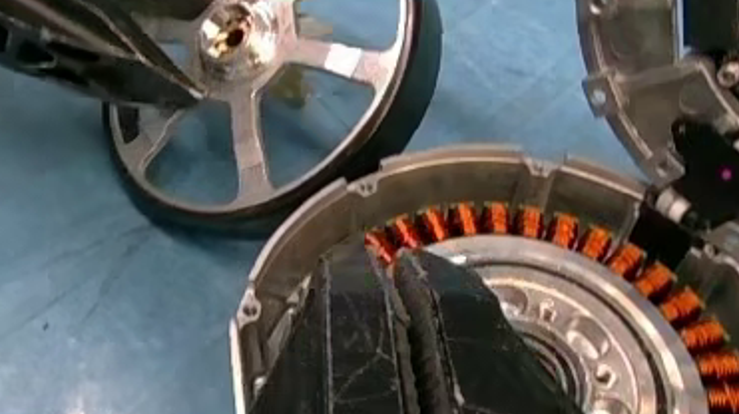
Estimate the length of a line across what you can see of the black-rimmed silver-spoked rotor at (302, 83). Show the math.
Actual size ≈ 5.9 cm
Edge pixels: (187, 24), (410, 139)
Size in pixels = √((410 - 187)² + (139 - 24)²) = 251 px
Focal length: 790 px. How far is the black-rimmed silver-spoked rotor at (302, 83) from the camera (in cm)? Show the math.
Distance = focal length · actual size / size in pixels = 790 · 5.9 / 251 = 18.6 cm
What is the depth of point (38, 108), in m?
0.216
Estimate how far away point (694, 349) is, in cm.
13.2
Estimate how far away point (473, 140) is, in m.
0.202
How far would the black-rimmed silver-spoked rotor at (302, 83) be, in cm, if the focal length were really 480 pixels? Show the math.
Distance = focal length · actual size / size in pixels = 480 · 5.9 / 251 = 11.3 cm
